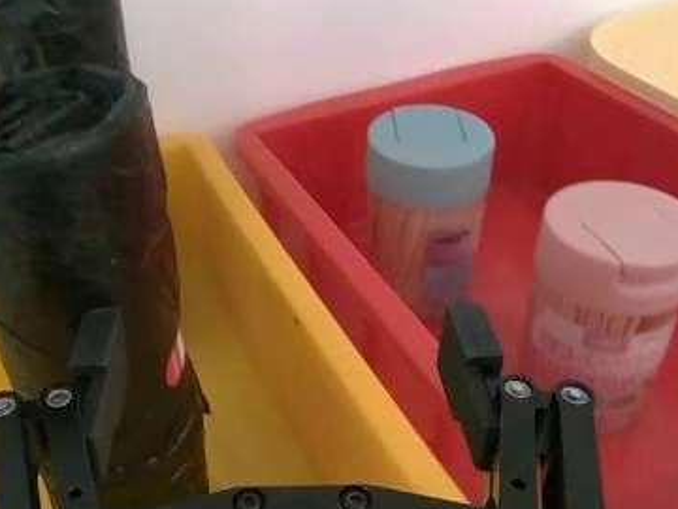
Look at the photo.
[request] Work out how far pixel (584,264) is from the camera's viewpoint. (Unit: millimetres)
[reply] 250 millimetres
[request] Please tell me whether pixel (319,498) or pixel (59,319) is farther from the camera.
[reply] pixel (59,319)
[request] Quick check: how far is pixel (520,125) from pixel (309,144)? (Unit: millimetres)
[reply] 127 millimetres
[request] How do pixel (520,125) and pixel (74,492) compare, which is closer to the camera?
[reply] pixel (74,492)
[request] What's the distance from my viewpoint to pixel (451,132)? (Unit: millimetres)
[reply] 309 millimetres
